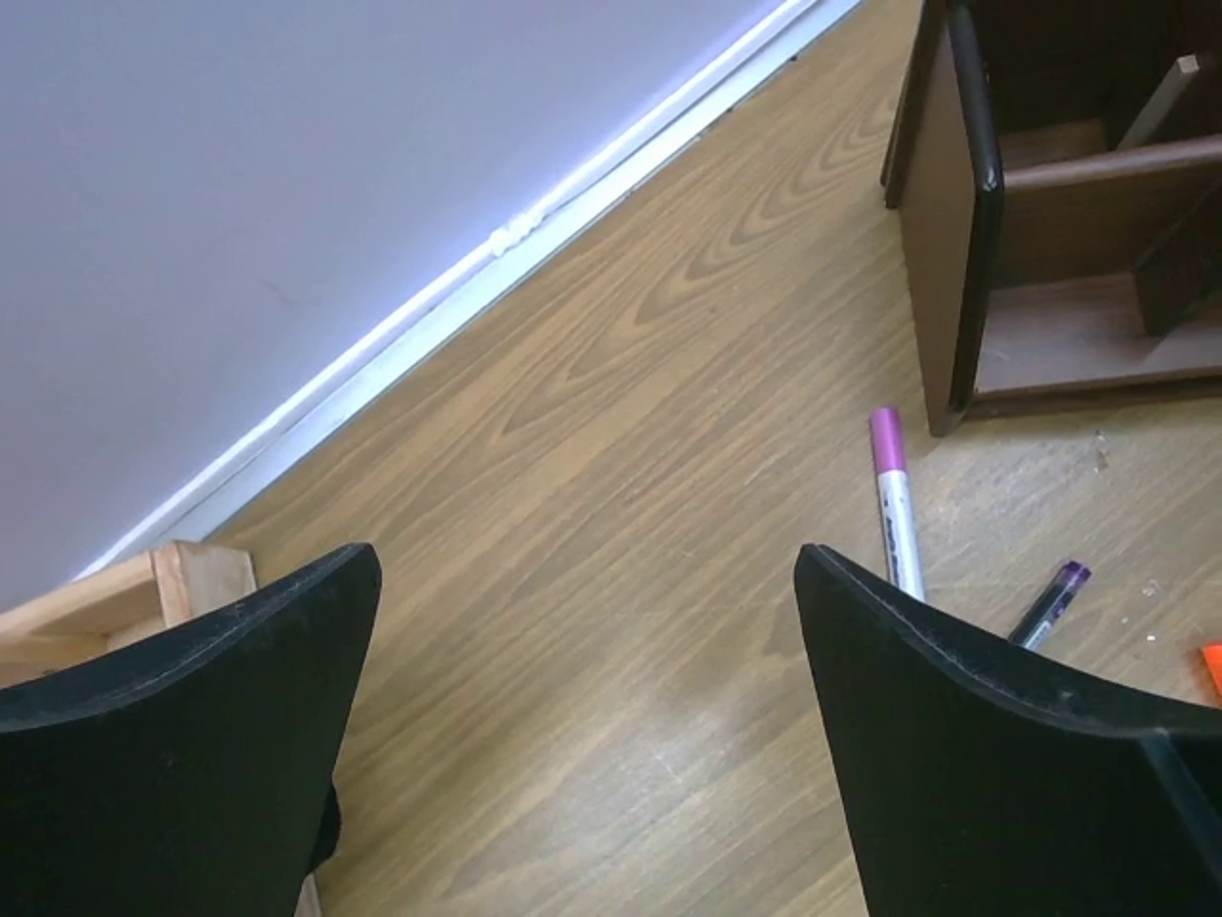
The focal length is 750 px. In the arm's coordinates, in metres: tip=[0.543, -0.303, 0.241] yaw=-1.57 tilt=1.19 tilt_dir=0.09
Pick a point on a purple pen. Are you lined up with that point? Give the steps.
Purple pen: at (1072, 577)
Where the gripper would land, going straight down: (709, 641)
Gap right in the image: about 0.155 m
Gap up in the image: about 0.022 m
Image right, in the arm's axes = (cos(yaw), sin(yaw)) = (cos(-1.57), sin(-1.57)) = (0.001, -1.000)
Image up, in the arm's axes = (-sin(yaw), cos(yaw)) = (1.000, 0.001)
Move = gap right * image right + gap up * image up = 0.155 * (0.001, -1.000) + 0.022 * (1.000, 0.001) = (0.022, -0.155) m
New position = tip + move = (0.543, -0.303) + (0.022, -0.155) = (0.565, -0.458) m
Distance to move = sqrt(0.022^2 + (-0.155)^2) = 0.157 m
Lined up (within 0.02 m)? 0.157 >= 0.02, so no
